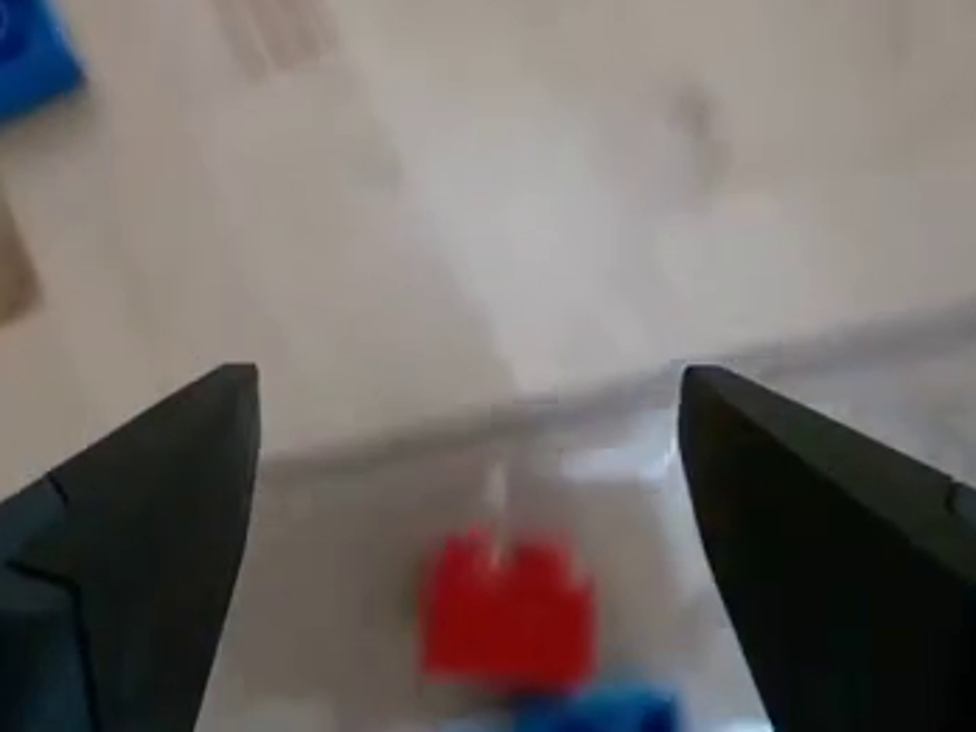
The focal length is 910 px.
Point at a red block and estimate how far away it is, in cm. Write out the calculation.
Location: (506, 604)
Endpoints: (428, 601), (592, 623)
Size in the image = √((592 - 428)² + (623 - 601)²) = 165 px
True size ≈ 3.2 cm
Depth = focal length · true size / size in the image = 910 · 3.2 / 165 = 17.6 cm
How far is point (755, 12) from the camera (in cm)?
23.3
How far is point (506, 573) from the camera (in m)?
0.181
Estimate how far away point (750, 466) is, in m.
0.087
